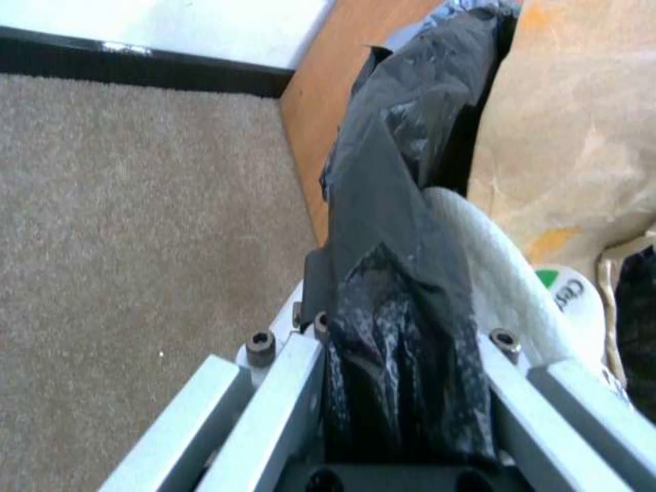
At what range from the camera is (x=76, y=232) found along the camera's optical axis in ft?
1.26

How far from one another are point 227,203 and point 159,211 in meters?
0.10

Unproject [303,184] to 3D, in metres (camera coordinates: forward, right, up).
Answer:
(0.611, -0.043, 0.082)

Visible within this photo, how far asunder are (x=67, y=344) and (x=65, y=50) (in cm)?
25.8

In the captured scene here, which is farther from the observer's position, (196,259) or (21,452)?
(196,259)

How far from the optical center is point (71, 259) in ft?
1.22

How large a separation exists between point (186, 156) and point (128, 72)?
10.9 centimetres

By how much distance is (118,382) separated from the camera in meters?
0.37

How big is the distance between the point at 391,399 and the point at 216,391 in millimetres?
40

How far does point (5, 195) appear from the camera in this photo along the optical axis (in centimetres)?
35.3

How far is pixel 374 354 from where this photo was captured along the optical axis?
80 mm

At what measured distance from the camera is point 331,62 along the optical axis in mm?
529

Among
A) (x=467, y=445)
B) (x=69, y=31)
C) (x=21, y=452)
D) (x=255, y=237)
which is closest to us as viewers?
(x=467, y=445)

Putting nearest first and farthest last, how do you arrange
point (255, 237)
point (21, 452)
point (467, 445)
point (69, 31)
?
1. point (467, 445)
2. point (21, 452)
3. point (69, 31)
4. point (255, 237)

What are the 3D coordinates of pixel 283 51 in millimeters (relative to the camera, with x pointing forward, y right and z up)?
(559, -74, 244)

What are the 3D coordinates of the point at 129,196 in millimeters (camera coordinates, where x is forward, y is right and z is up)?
(429, -256, 47)

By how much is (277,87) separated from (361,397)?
59.2 cm

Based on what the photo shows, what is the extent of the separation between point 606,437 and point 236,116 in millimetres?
576

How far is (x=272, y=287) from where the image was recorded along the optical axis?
522mm

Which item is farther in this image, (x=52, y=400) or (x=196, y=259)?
(x=196, y=259)

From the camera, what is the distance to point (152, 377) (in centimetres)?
39.0

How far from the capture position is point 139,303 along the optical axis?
403 mm

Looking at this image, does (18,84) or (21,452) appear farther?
(18,84)
